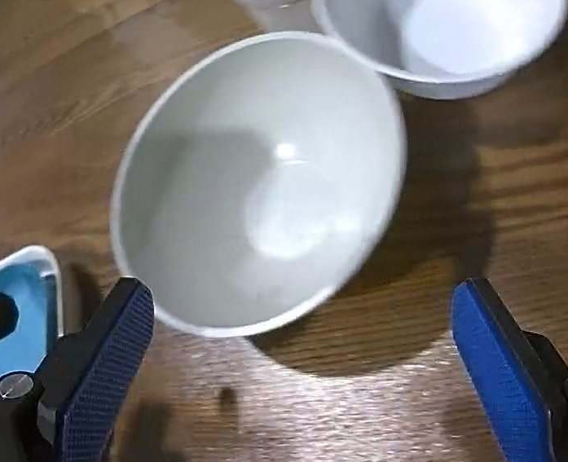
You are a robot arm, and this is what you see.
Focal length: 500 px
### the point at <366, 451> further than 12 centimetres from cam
yes

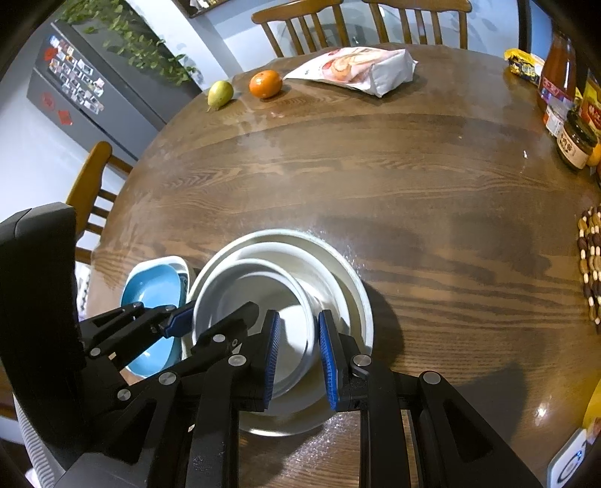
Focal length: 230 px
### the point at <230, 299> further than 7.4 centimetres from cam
yes

